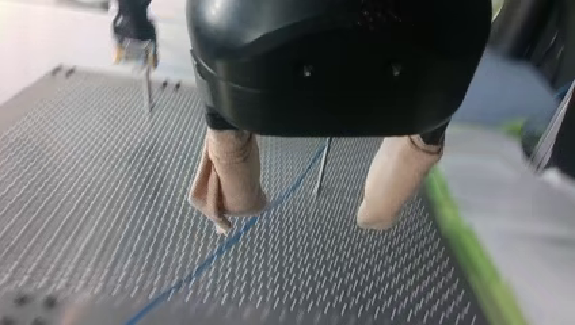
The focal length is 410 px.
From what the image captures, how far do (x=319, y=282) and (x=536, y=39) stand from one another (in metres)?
1.232

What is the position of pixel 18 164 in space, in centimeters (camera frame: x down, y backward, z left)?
(-1.6, -62.8, 41.6)

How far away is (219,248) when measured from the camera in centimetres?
53.9

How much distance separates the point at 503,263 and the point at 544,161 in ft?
1.540

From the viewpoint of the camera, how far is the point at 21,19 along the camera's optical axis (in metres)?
1.282

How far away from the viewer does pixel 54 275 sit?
465 millimetres

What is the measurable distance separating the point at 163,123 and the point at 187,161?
14.9 cm

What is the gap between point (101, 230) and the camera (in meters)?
0.534

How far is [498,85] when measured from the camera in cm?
122.8

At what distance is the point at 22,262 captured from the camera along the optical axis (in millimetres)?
474

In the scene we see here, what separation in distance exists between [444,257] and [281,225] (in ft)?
0.772

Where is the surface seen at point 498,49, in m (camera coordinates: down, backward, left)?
(-0.418, -1.373, -0.684)

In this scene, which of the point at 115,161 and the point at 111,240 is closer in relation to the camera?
the point at 111,240

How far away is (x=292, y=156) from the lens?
77.1 cm

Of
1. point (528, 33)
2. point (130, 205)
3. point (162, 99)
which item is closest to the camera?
point (130, 205)

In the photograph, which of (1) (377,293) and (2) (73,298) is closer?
(2) (73,298)

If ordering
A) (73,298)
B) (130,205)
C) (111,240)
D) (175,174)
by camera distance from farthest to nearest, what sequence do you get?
1. (175,174)
2. (130,205)
3. (111,240)
4. (73,298)

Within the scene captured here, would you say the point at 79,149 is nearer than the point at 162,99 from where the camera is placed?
Yes

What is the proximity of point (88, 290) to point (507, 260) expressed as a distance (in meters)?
0.557

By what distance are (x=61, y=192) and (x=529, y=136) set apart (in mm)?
1036

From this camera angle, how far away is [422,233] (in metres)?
0.625

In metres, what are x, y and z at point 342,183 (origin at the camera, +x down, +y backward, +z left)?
(0.014, -0.716, -0.087)

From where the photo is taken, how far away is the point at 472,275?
22.14 inches
